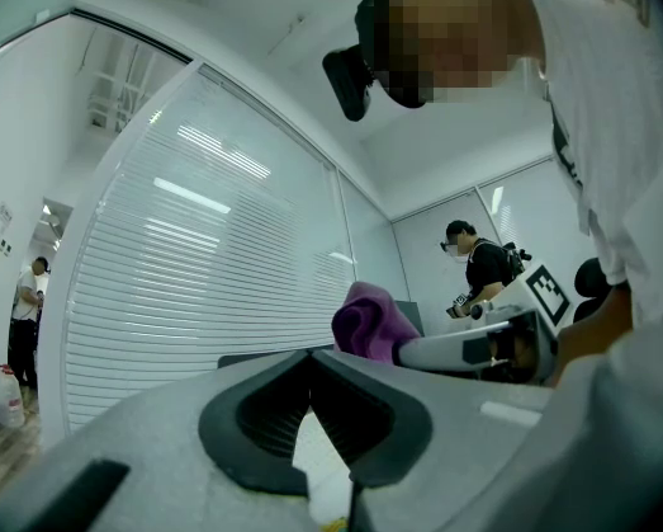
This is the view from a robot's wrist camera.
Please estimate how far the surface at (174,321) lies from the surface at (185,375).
5.6 in
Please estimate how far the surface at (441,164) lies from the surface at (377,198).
38.4 in
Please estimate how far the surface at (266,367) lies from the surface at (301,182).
44.0 in
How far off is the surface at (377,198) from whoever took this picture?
85.1 in
